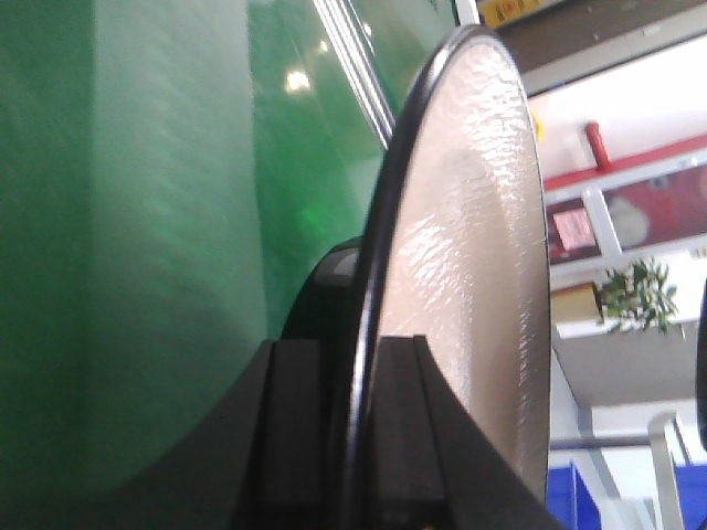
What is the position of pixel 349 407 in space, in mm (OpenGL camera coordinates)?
(1, -26, -84)

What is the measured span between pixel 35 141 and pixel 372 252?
0.770 ft

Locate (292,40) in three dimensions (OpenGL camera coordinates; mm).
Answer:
(-49, 199, -540)

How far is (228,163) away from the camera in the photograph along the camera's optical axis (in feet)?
1.323

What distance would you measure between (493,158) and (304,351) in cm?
12.7

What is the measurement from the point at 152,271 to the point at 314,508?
0.862 ft

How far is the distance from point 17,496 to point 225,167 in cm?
24.6

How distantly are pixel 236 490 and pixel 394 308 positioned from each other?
0.348 ft

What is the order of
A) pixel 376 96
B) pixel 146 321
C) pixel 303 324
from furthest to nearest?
pixel 376 96, pixel 146 321, pixel 303 324

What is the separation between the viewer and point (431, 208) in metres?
0.174

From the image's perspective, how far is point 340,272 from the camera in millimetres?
259

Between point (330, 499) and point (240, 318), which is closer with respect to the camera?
point (330, 499)

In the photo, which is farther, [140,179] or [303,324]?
[140,179]

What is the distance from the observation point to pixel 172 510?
62mm

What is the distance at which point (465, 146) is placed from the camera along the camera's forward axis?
7.09 inches

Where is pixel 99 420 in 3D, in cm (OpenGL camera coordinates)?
(-11.3, -8.4, -25.6)

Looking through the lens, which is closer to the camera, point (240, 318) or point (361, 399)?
point (361, 399)

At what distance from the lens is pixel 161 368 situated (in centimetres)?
29.7

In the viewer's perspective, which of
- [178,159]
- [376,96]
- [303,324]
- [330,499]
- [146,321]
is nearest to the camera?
[330,499]

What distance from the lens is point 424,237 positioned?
0.175 meters

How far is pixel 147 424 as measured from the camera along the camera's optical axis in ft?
0.904

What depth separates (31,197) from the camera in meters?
0.253
